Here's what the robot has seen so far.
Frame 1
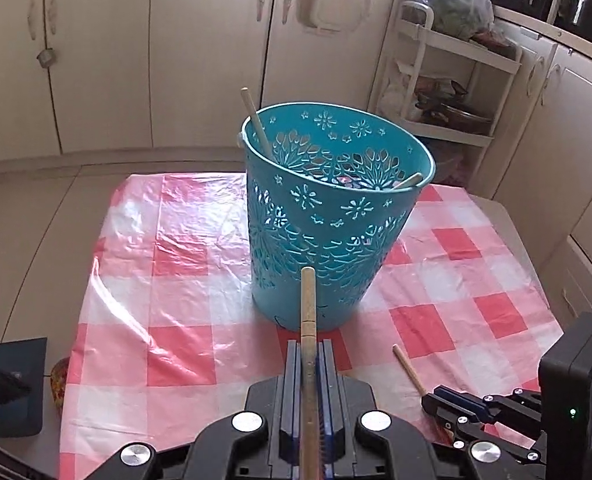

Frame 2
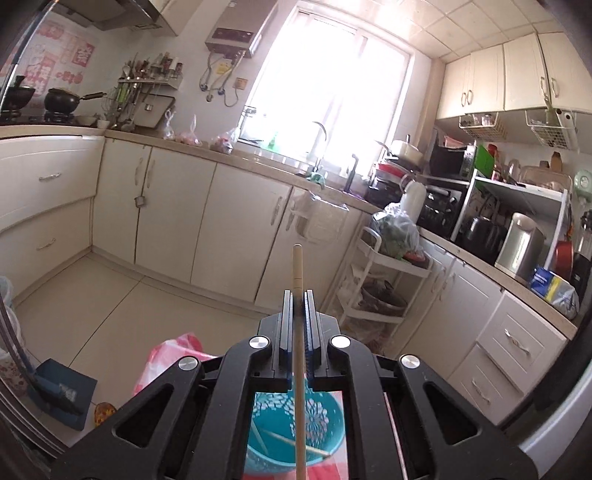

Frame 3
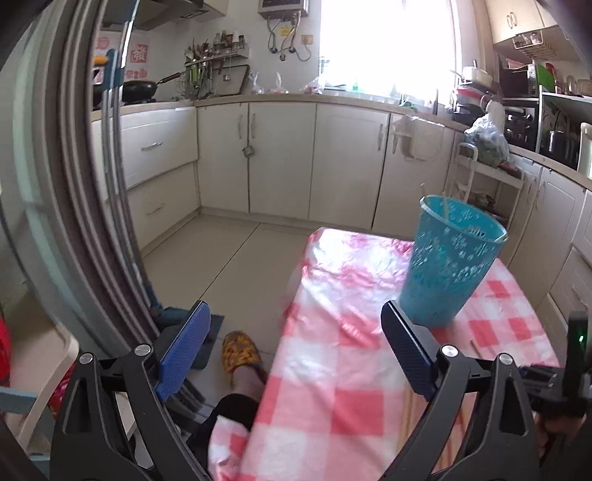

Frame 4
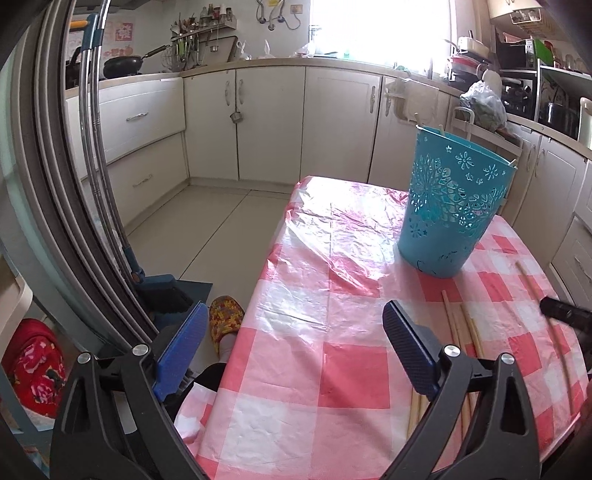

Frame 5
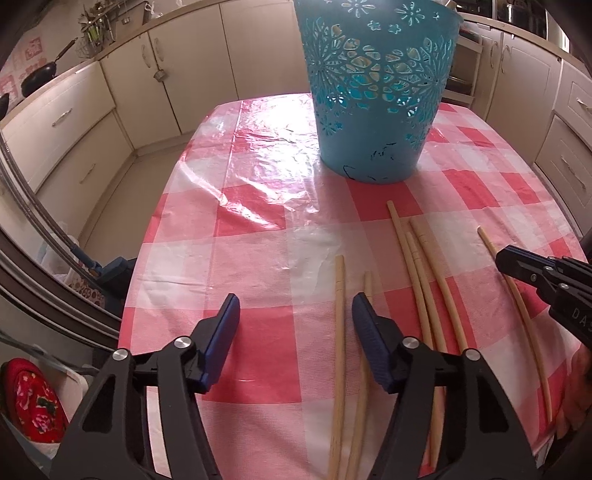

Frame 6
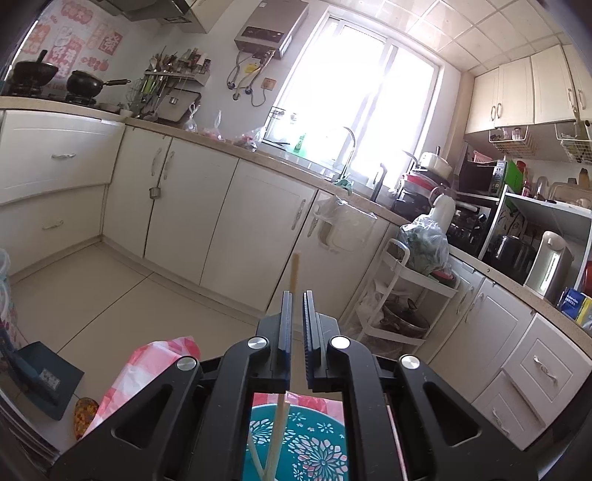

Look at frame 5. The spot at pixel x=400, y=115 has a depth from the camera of 5.0 inches.
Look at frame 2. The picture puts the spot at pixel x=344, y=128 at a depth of 60.7 inches.
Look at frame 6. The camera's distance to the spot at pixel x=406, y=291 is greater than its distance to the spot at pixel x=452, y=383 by 16.8 inches.
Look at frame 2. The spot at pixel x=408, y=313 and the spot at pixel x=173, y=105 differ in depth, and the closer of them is the spot at pixel x=408, y=313.
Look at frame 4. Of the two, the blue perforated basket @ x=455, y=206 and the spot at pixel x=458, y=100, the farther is the spot at pixel x=458, y=100.
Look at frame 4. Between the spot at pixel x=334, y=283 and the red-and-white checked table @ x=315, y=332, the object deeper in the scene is the spot at pixel x=334, y=283.
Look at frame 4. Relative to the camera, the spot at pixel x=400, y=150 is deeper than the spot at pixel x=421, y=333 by 36.9 inches.
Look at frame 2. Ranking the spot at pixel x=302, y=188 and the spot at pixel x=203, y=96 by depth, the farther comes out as the spot at pixel x=203, y=96.
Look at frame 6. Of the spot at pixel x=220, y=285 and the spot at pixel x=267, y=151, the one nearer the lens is the spot at pixel x=220, y=285.
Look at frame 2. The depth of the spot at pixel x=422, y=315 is 37.2 inches.
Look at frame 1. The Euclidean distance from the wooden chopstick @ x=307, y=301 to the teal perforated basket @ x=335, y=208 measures 3.1 inches.
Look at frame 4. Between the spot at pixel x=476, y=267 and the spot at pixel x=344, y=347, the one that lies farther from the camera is the spot at pixel x=476, y=267.
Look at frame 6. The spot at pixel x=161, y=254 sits 41.9 inches from the camera.
